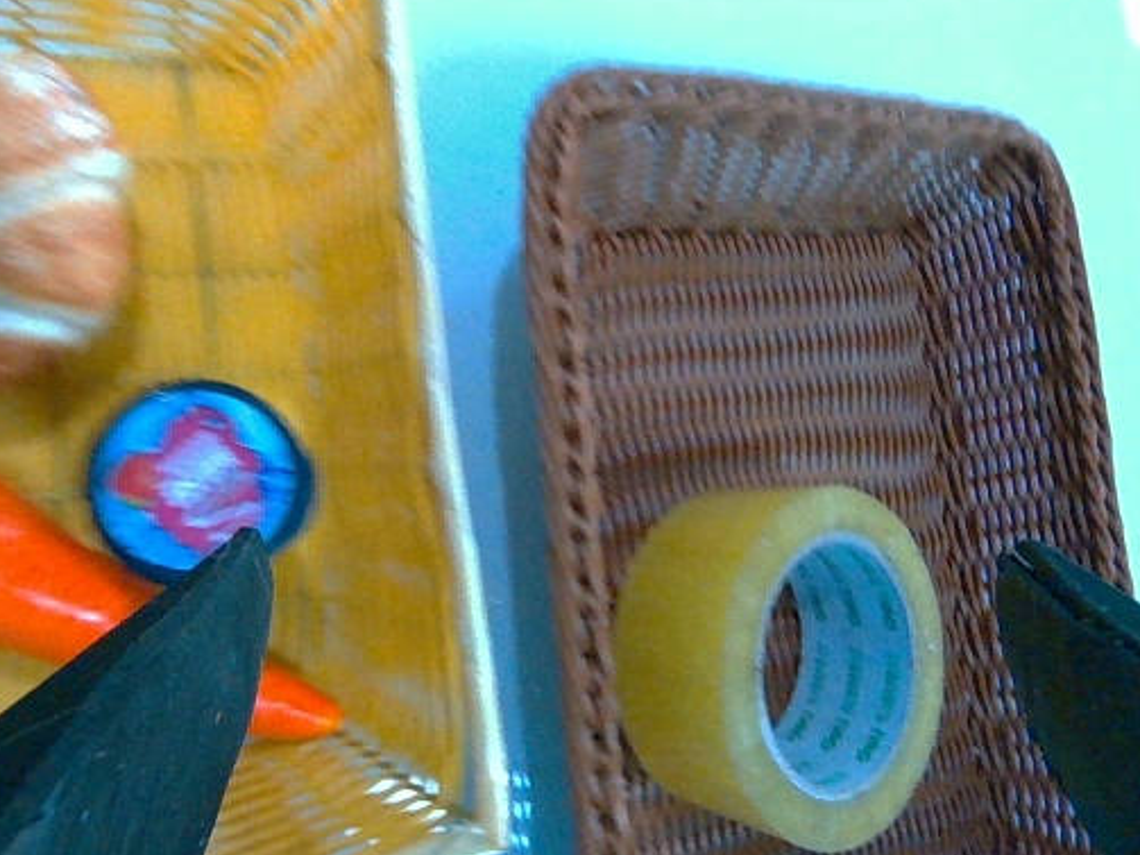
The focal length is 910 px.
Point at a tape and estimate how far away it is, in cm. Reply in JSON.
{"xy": [783, 661], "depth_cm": 34.5}
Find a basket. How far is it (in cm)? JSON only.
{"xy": [794, 116], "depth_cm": 32.4}
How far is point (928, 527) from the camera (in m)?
0.39
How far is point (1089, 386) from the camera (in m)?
0.36
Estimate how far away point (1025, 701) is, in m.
0.10
